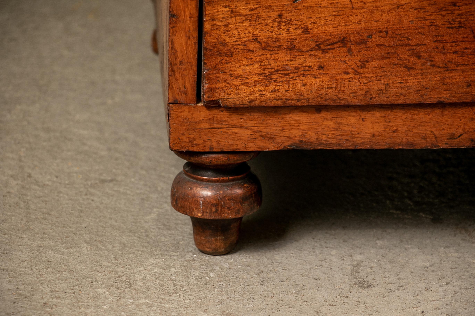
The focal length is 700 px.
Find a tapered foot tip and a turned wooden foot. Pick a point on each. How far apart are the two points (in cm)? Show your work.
Tapered foot tip: pixel (215, 235), depth ≈ 79.1 cm
Turned wooden foot: pixel (216, 197), depth ≈ 74.9 cm
Difference in the image plane ≈ 4.5 cm
Depth difference = 79.1 - 74.9 = 4.2 cm
Straight-line distance = √(difference in the image plane² + depth difference²) = √(4.5² + 4.2²) = 6.2 cm
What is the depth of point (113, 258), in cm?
79.8
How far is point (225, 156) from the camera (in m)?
0.74
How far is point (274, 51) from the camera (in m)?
0.69
